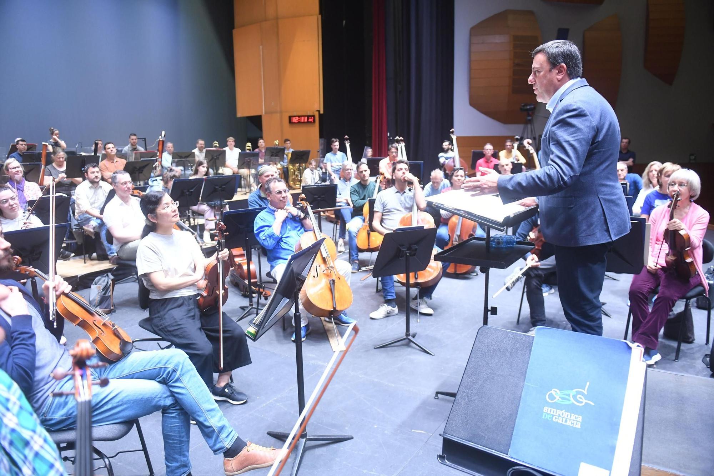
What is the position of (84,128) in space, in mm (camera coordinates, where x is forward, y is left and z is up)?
(12219, 6712, 2711)

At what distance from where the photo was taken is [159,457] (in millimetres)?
2711

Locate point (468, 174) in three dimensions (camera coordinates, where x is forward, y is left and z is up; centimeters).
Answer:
(1129, -253, 146)

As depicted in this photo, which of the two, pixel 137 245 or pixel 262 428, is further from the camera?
pixel 137 245

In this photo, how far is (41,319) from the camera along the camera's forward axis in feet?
7.27

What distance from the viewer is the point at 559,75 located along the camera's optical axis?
2.20 m

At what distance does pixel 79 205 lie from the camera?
586cm

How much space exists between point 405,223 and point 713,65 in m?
10.0

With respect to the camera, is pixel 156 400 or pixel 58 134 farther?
pixel 58 134

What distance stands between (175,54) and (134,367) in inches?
533

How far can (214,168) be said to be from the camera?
35.3 ft

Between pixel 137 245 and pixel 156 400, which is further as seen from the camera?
pixel 137 245

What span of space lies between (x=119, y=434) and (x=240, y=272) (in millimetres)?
3448

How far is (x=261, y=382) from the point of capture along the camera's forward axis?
139 inches

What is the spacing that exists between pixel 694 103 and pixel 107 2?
557 inches

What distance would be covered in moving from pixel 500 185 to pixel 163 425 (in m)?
1.88

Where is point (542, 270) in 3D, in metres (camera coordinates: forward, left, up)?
(4.30, -1.61, -0.29)

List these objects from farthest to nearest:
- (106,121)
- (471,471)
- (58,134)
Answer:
(106,121) > (58,134) > (471,471)

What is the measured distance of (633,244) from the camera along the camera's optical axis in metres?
3.58

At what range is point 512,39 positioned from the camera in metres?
11.4

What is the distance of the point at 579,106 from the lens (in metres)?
2.04

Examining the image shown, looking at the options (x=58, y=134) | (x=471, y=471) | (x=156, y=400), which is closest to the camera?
(x=471, y=471)

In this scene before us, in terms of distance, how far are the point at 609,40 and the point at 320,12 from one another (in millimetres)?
7294
